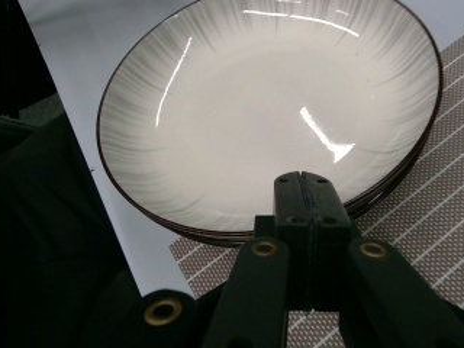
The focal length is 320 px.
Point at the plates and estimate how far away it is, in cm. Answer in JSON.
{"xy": [266, 109], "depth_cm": 20.7}
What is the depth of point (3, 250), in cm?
24.7
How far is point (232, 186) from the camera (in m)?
0.179
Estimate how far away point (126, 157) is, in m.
0.180
